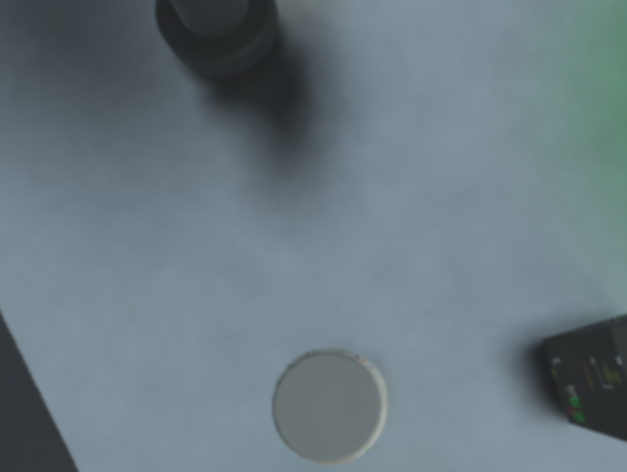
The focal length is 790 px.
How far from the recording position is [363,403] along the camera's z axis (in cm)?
51.7

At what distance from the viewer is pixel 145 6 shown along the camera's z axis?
730 mm

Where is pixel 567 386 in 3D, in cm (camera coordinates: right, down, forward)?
(19.7, 11.7, 60.2)

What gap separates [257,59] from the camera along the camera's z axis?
703 mm

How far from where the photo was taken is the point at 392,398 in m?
0.65

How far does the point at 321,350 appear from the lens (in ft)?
1.78

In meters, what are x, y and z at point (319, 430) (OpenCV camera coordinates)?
(0.004, 0.128, 0.517)

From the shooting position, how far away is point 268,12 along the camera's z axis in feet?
2.23

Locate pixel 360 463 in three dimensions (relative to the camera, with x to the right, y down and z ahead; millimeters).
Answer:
(39, 188, 648)

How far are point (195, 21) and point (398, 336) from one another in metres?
0.30

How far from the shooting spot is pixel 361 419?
516mm

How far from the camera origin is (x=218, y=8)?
0.63 metres

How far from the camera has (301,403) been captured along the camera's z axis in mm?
521
